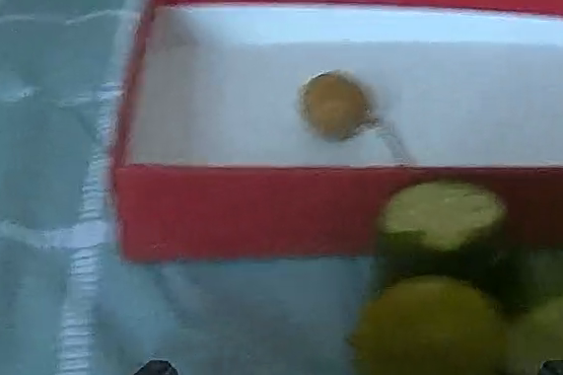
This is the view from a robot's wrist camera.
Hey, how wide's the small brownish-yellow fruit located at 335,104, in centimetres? around 2.4 centimetres
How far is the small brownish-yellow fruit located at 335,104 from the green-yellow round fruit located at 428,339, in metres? around 0.127 metres
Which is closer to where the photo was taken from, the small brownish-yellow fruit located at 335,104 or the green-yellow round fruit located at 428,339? the green-yellow round fruit
